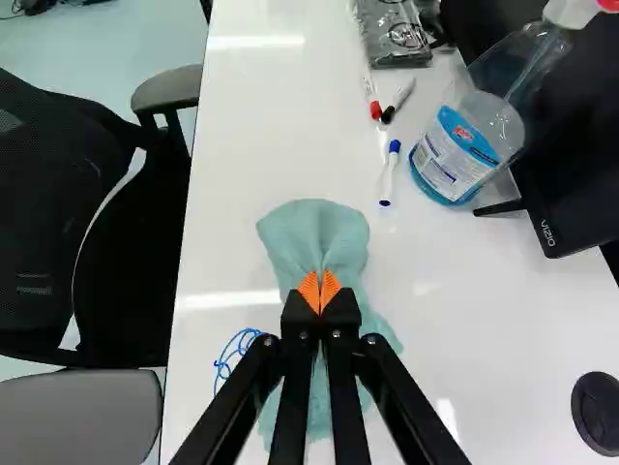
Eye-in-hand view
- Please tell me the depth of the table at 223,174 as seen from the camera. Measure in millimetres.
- ~361 millimeters.
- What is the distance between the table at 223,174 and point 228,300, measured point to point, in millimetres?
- ~195 millimeters.
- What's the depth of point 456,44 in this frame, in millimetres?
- ~428 millimeters.
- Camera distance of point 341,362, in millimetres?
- ~112 millimeters.
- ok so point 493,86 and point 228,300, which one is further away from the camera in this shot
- Point 228,300.
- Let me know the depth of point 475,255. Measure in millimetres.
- ~320 millimeters.
